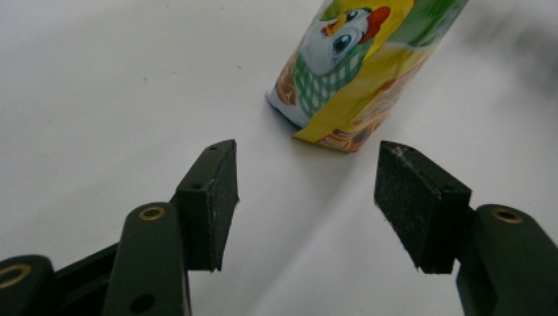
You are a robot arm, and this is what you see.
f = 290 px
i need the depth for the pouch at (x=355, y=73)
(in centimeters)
9.7
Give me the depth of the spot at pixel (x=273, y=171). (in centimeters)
17.3
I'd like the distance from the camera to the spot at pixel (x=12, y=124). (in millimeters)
145
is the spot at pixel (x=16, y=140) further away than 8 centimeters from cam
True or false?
True.
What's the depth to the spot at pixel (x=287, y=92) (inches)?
6.4
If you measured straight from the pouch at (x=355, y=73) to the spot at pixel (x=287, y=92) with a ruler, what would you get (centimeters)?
6.9
